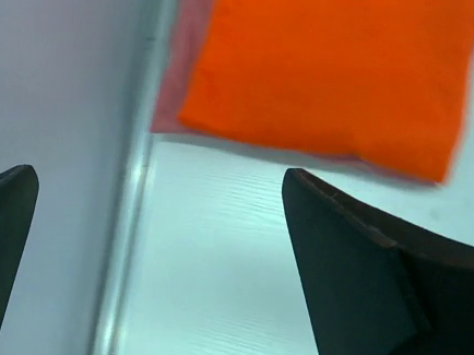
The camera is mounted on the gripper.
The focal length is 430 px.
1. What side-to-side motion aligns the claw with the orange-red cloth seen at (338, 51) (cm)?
About 14.4 centimeters to the right.
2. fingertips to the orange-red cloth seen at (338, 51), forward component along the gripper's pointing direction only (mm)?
199 millimeters.
